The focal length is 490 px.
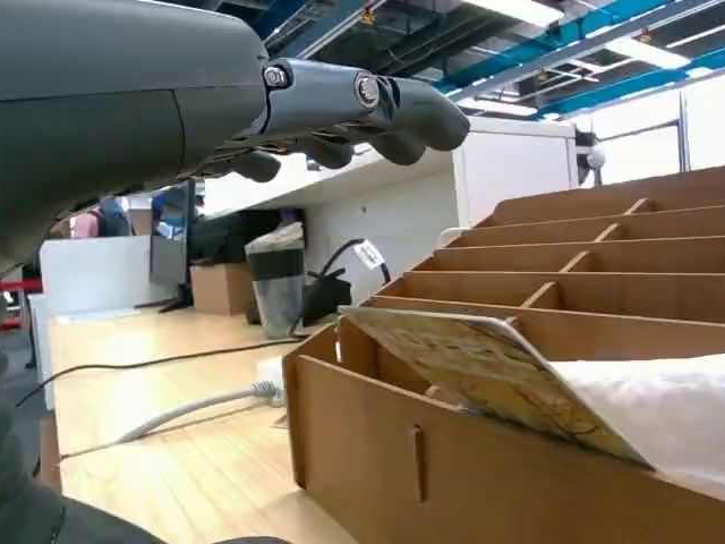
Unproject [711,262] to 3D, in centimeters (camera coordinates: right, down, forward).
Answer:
(11.8, -0.3, 16.8)

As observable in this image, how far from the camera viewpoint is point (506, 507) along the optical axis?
123 millimetres

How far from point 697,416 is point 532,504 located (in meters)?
0.040

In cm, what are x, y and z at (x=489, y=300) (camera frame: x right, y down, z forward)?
(5.7, 1.3, 22.0)

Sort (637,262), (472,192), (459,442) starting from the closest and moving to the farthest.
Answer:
(459,442), (637,262), (472,192)

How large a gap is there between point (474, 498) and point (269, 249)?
1.985 feet

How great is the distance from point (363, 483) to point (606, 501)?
0.105m

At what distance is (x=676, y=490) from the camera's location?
0.285 ft

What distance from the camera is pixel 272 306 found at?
0.709 meters

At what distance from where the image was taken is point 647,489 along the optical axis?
91mm

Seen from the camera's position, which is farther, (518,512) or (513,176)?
(513,176)

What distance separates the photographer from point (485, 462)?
0.416 feet

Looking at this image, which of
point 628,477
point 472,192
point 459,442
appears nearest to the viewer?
point 628,477

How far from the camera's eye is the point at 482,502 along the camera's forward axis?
0.426 feet

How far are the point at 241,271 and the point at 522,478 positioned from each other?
3.368ft

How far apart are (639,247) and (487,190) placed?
36.6 cm

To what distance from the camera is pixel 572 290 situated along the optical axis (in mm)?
186

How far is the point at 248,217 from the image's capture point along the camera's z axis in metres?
1.083

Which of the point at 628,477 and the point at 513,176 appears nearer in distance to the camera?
the point at 628,477

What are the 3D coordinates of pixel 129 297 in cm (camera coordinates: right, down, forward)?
(-72.3, 7.9, 147.0)

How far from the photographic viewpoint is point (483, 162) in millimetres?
540

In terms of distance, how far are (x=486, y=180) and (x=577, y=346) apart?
0.412 m

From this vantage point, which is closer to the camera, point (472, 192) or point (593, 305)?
point (593, 305)
